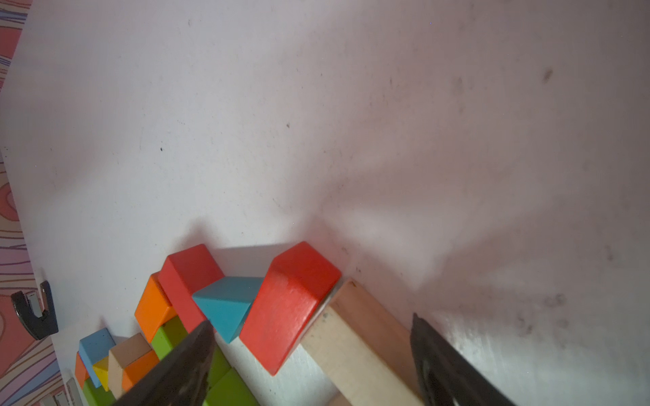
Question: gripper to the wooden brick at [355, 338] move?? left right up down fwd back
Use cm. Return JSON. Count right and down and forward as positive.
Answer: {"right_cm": 1.8, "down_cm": 0.7, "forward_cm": 0.3}

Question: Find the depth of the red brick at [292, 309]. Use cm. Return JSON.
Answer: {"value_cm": 11.6}

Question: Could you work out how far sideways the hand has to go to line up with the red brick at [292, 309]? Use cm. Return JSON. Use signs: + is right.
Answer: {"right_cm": -1.2}

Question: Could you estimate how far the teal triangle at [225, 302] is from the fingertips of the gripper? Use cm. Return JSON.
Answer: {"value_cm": 7.2}

